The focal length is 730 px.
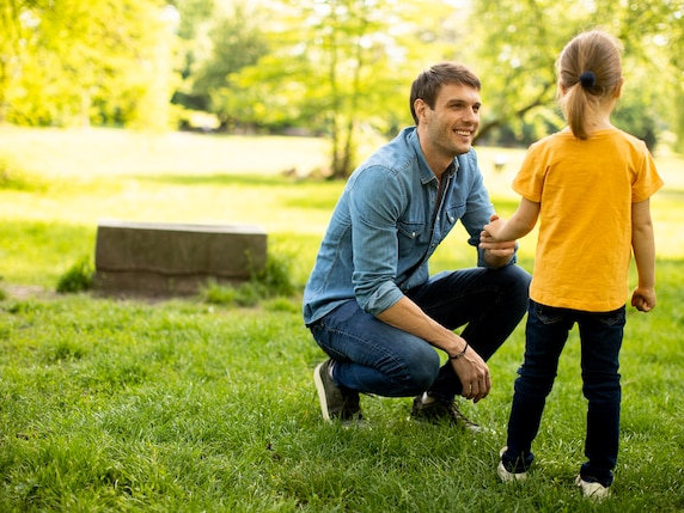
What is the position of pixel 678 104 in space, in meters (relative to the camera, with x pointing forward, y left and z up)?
(14.34, -6.60, 2.98)

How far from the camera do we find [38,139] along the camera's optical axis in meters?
23.1

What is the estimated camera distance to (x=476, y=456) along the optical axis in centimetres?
305

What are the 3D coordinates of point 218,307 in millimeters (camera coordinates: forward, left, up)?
(5801, 988, -410)

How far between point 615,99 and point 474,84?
69cm

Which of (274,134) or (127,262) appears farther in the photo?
(274,134)

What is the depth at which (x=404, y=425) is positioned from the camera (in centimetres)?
337

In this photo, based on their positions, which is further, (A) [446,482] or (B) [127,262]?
(B) [127,262]

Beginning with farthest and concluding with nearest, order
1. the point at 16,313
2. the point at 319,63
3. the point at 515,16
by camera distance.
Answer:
the point at 319,63 > the point at 515,16 > the point at 16,313

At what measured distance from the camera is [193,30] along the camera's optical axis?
178 ft

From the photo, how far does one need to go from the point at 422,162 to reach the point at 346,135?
17.3 metres

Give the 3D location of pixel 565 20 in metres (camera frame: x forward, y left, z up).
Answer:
(14.95, -4.56, 4.82)

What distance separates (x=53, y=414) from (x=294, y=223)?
816 cm

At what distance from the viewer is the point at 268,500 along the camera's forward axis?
2.61m

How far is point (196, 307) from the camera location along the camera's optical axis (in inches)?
222

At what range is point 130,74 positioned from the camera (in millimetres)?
14608

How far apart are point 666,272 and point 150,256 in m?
5.68

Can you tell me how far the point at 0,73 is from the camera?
11.9 metres

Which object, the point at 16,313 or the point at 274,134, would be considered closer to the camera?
the point at 16,313

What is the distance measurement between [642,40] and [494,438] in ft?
42.6

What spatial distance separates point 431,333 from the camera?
2.98m

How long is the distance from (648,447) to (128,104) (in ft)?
46.6

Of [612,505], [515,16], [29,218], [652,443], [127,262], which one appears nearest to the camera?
[612,505]
